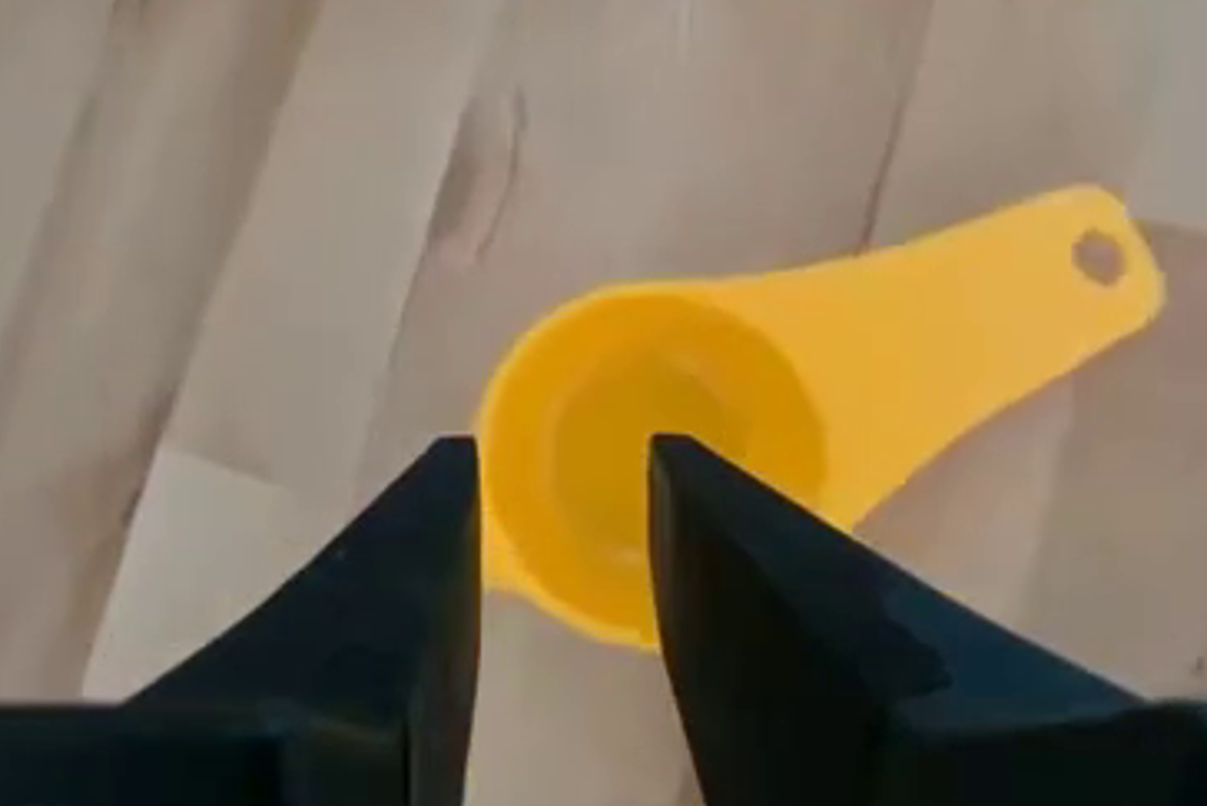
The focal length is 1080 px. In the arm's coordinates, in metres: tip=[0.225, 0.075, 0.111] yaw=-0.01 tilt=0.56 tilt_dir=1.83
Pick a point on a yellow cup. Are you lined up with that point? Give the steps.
Yellow cup: at (581, 426)
Going straight down, the gripper lands at: (609, 483)
Gap right in the image ≈ -0.005 m
Gap up in the image ≈ 0.011 m
Image right, in the arm's axes = (cos(yaw), sin(yaw)) = (cos(-0.01), sin(-0.01)) = (1.000, -0.010)
Image up, in the arm's axes = (-sin(yaw), cos(yaw)) = (0.010, 1.000)
Move = gap right * image right + gap up * image up = -0.005 * (1.000, -0.010) + 0.011 * (0.010, 1.000) = (-0.005, 0.011) m
Target = tip + move = (0.225, 0.075) + (-0.005, 0.011) = (0.220, 0.086) m
Distance to move = sqrt((-0.005)^2 + 0.011^2) = 0.012 m
Lined up (within 0.02 m)? 0.012 < 0.02, so yes
